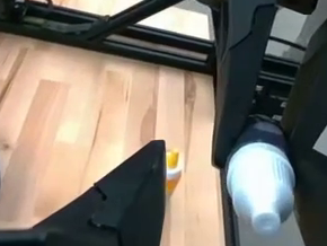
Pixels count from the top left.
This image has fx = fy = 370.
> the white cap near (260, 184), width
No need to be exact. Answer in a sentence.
It's about 16mm across.
